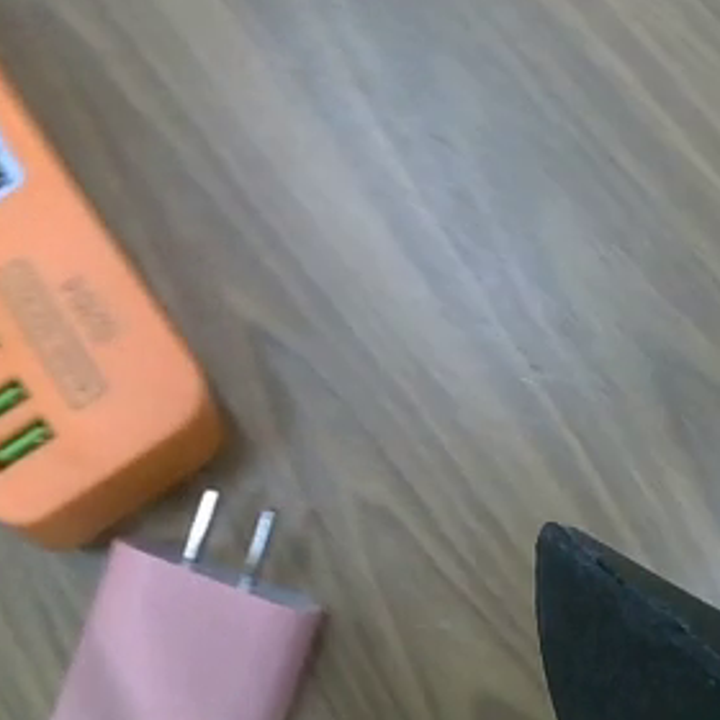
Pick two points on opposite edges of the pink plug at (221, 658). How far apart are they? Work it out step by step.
Real size: about 4.2 cm
Endpoints: (91, 612), (297, 685)
Apparent size = sqrt((297 - 91)^2 + (685 - 612)^2) = 219 px
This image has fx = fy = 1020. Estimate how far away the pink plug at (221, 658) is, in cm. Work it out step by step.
Depth = focal length * real size / apparent size = 1020 * 4.2 / 219 = 19.6 cm
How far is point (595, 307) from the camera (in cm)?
20.4
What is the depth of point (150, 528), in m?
0.22
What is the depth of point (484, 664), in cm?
20.2
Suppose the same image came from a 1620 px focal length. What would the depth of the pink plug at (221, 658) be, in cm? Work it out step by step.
Depth = focal length * real size / apparent size = 1620 * 4.2 / 219 = 31.1 cm
